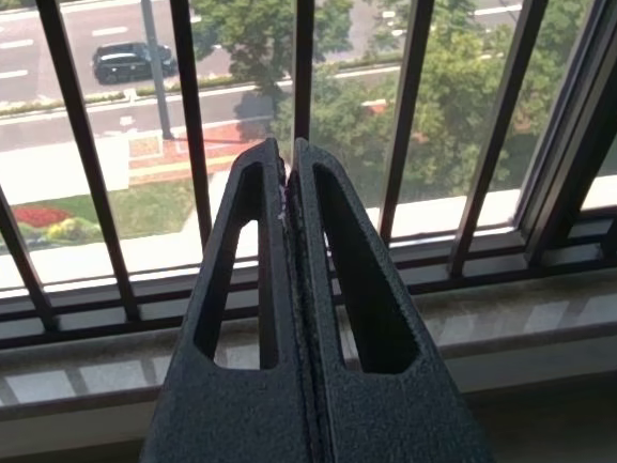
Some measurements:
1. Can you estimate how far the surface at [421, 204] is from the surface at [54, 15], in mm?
616
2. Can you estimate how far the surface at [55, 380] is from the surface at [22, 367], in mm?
62
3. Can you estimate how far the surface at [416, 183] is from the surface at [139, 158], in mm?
407
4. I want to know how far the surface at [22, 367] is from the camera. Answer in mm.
1097
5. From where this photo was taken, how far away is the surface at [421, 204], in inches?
42.8
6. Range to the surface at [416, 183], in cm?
104.1
